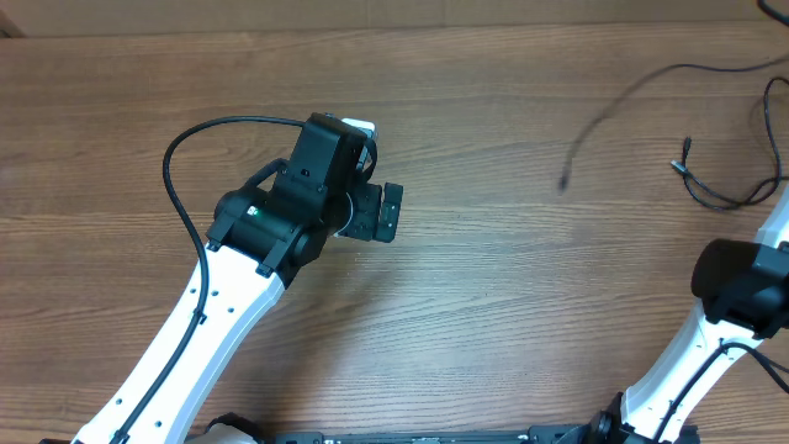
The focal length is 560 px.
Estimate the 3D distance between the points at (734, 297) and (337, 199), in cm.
39.2
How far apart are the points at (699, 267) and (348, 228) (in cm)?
37.4
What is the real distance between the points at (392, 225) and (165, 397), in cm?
31.4
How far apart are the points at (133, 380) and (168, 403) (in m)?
0.032
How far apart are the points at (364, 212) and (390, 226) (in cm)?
3.7
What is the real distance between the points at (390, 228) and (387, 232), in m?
0.005
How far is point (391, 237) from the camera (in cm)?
64.4
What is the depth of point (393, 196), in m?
0.643
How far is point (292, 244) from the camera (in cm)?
45.2
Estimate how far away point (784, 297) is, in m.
0.526
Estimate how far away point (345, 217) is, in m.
0.590
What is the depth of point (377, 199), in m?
0.620
